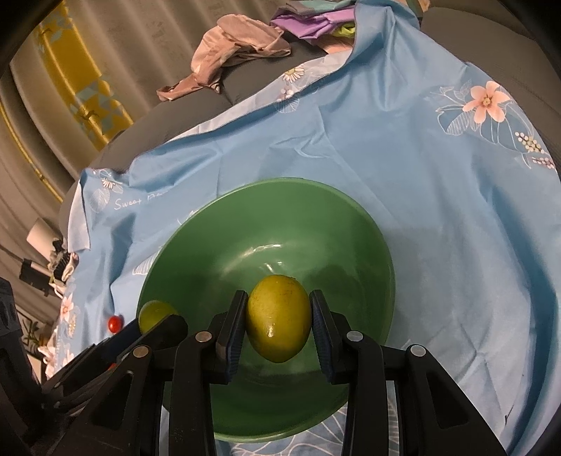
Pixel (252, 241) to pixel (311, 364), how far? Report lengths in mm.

129

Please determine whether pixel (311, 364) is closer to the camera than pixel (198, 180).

Yes

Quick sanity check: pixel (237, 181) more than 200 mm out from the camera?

Yes

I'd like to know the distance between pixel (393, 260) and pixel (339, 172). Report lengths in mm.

158

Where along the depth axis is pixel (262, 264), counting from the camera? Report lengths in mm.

212

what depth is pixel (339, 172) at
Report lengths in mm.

292

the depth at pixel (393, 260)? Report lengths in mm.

189

